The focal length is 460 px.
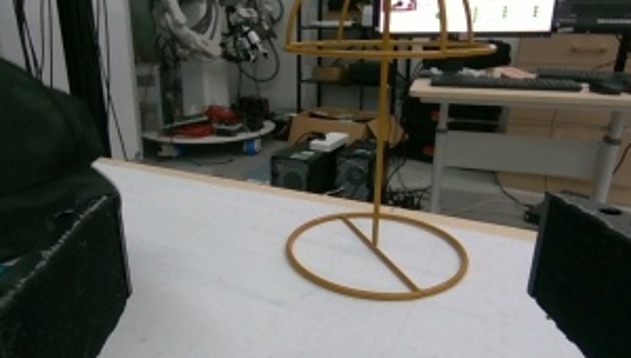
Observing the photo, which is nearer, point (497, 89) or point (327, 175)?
point (497, 89)

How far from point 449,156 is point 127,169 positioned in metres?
1.469

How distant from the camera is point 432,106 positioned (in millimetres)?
2813

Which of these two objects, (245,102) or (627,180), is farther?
(245,102)

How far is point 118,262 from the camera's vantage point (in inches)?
3.49

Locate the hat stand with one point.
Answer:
(379, 127)

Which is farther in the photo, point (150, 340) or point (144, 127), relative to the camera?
point (144, 127)

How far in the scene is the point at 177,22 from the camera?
2.667 m

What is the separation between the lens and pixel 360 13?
305.5 cm

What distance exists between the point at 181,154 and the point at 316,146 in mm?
1499

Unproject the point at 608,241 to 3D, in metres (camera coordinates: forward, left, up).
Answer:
(0.079, -0.048, -0.010)

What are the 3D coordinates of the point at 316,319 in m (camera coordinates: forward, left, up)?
(0.321, 0.000, -0.099)

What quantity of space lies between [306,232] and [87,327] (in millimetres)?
383

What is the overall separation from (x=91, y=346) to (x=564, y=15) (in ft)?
6.057

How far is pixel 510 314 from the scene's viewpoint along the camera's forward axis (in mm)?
334

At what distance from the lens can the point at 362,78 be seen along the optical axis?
314.3cm

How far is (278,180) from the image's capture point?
169.7 cm

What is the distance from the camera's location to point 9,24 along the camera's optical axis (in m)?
1.539
